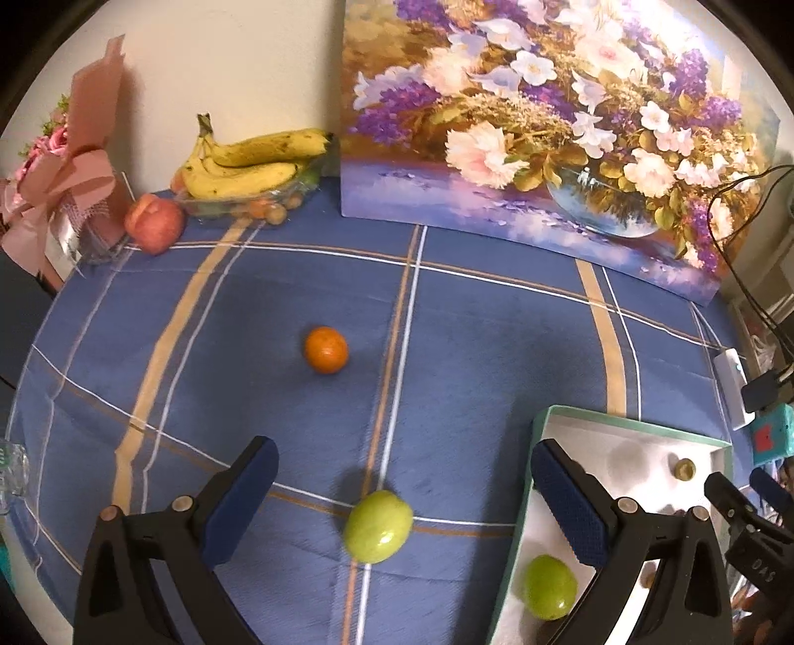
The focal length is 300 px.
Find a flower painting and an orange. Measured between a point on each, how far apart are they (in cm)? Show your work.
Flower painting: pixel (546, 134), depth: about 22.4 cm
Orange: pixel (325, 349), depth: about 21.9 cm
Offset across the image: about 29.4 cm
Depth offset = 22.4 - 21.9 = 0.5 cm
Distance = sqrt(offset across the image^2 + depth offset^2) = sqrt(29.4^2 + 0.5^2) = 29.4 cm
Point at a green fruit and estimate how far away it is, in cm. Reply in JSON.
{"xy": [550, 587], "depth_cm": 13.4}
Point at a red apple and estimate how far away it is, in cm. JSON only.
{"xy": [154, 224], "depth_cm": 26.9}
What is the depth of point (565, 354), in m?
0.250
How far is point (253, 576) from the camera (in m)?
0.155
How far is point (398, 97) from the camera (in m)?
0.222
